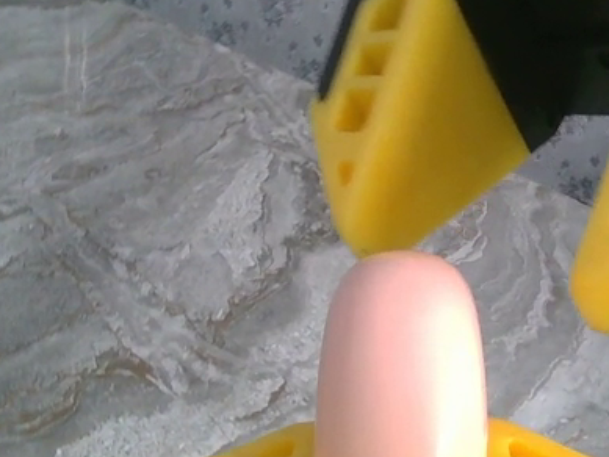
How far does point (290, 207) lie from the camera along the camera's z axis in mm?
502

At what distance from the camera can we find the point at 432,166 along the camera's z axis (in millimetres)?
131

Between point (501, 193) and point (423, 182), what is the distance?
49.5 centimetres

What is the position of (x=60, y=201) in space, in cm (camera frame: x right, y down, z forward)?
(-16.8, -1.9, 45.3)

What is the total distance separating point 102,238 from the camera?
434 mm

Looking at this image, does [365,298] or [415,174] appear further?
[415,174]

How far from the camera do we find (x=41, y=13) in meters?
0.640

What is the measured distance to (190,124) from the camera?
0.558m

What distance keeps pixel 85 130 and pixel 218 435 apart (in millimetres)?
287

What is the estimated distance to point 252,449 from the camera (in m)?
0.080

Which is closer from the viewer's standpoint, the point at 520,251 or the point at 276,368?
the point at 276,368

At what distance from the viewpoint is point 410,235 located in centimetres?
13.0

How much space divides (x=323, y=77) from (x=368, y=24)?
0.016m

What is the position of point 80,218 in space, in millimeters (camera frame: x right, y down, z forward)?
(-152, -7, 444)

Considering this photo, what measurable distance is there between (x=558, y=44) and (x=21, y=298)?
0.342 meters

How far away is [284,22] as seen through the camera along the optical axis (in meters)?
0.719

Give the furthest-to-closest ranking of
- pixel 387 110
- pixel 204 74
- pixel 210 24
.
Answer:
pixel 210 24 → pixel 204 74 → pixel 387 110

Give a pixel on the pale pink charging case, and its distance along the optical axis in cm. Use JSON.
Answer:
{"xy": [399, 371], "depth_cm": 6.5}
